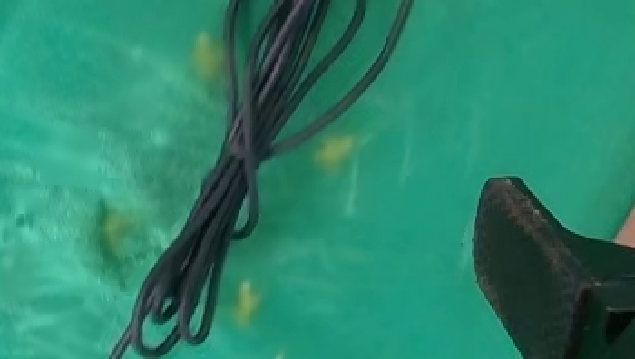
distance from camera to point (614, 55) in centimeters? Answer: 31.8 cm.
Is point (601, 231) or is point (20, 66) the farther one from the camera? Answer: Point (601, 231).
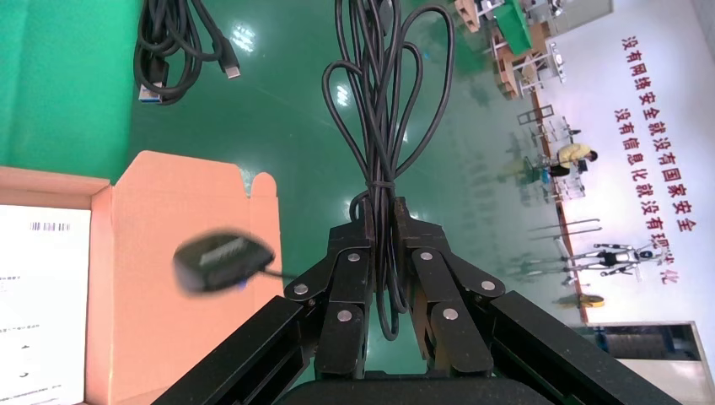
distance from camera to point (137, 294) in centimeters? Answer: 39.7 cm.
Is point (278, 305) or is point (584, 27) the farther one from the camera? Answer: Point (584, 27).
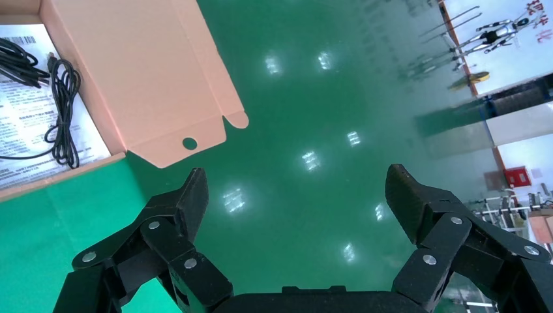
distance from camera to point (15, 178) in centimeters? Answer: 34.0 cm.
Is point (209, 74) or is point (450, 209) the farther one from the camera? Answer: Point (209, 74).
